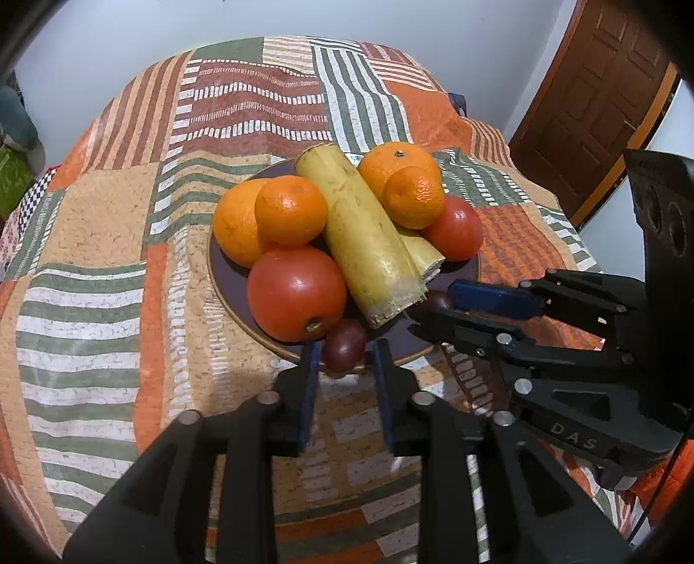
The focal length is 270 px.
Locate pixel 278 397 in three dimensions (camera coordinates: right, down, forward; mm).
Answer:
(-23, 38, 79)

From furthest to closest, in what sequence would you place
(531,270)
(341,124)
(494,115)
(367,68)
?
(494,115)
(367,68)
(341,124)
(531,270)

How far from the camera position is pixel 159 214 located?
0.179 m

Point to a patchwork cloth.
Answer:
(100,243)

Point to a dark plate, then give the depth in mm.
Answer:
(230, 282), 145 mm

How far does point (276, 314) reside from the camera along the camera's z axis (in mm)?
115

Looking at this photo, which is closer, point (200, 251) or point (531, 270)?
point (200, 251)

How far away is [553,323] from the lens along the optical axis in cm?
17.1

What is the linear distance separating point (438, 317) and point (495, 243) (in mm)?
126

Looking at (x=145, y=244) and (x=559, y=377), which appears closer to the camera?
(x=559, y=377)

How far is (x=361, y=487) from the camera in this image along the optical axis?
10.1 cm

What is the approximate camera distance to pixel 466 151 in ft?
1.098

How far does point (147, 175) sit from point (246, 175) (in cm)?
10.7

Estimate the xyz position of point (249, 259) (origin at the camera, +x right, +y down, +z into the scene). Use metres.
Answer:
(-0.055, -0.012, 0.142)

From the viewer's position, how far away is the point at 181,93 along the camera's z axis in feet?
0.713

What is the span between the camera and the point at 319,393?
0.431ft

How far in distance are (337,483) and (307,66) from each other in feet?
1.606

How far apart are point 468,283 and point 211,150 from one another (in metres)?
0.250

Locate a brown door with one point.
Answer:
[599,100]

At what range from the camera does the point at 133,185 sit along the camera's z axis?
18.3 centimetres
